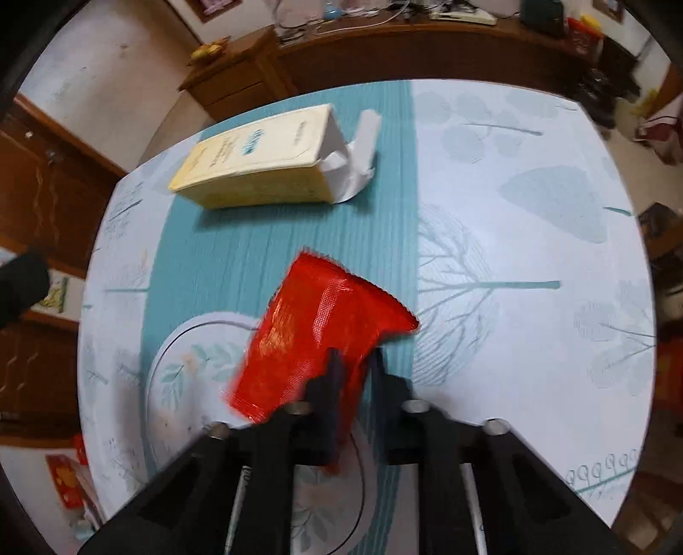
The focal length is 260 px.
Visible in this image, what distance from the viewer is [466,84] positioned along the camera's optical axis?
0.201 metres

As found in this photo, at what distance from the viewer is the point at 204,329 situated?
20.4 cm

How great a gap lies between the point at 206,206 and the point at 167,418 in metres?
0.218

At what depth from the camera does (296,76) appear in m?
1.042

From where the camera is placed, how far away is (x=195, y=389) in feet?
0.638

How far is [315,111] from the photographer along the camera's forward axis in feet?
0.529

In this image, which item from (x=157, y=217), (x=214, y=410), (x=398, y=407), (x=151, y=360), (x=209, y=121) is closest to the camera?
(x=398, y=407)

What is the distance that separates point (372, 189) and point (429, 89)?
15.5cm

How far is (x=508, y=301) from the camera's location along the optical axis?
6.01 inches

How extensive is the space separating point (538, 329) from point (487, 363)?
0.143 feet

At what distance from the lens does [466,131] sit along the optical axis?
0.188m

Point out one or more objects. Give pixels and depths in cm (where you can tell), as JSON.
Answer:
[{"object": "carton", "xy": [261, 158], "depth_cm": 16.3}, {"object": "crumpled red foil wrapper", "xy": [316, 325]}]

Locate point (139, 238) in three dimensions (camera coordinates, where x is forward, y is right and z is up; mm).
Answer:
(272, -292, 77)

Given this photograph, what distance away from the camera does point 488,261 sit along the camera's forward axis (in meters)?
0.162

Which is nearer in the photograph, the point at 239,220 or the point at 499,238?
the point at 499,238

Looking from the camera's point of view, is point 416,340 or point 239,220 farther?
point 239,220

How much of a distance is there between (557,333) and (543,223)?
82mm

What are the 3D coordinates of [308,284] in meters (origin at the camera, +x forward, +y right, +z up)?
(0.156, -0.025, 0.006)
